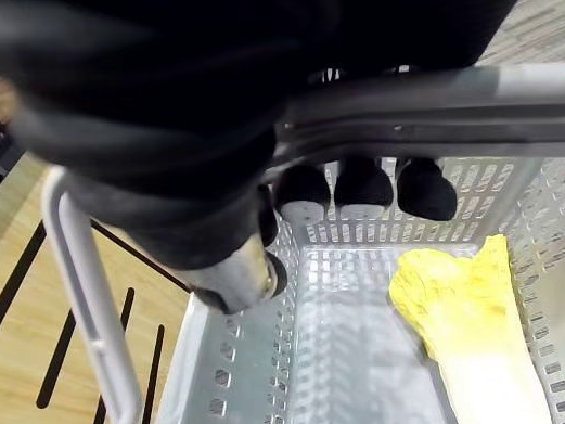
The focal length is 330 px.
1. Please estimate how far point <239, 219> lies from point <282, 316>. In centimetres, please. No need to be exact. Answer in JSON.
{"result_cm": 27}
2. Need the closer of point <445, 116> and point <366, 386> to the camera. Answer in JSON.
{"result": "point <445, 116>"}
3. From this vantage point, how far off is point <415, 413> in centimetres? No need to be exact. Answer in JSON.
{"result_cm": 28}
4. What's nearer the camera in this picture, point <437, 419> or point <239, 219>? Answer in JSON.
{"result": "point <239, 219>"}
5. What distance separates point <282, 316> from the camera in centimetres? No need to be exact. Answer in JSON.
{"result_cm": 32}
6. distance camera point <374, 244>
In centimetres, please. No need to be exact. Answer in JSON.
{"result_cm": 37}
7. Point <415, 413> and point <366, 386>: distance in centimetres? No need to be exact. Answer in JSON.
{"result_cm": 5}
